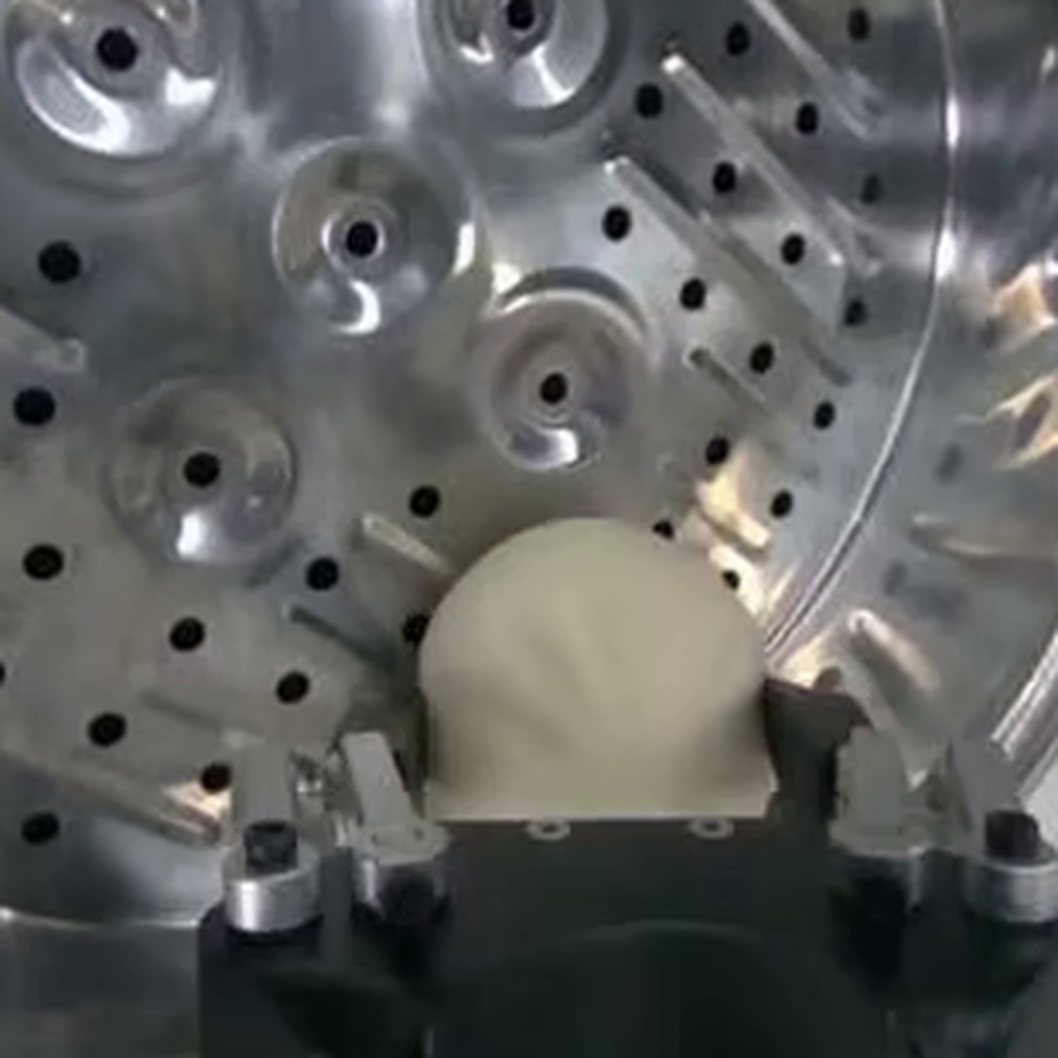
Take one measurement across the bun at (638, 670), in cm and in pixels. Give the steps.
Actual size: about 7.3 cm
Opposite edges: (421, 670), (762, 670)
Size in the image = 762 - 421 = 341 px
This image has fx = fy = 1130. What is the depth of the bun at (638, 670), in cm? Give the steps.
Distance = focal length * actual size / size in the image = 1130 * 7.3 / 341 = 24.2 cm
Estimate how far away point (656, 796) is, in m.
0.231
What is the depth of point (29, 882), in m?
0.214
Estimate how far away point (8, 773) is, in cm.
20.7
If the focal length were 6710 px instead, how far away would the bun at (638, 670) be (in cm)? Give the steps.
Distance = focal length * actual size / size in the image = 6710 * 7.3 / 341 = 143.6 cm
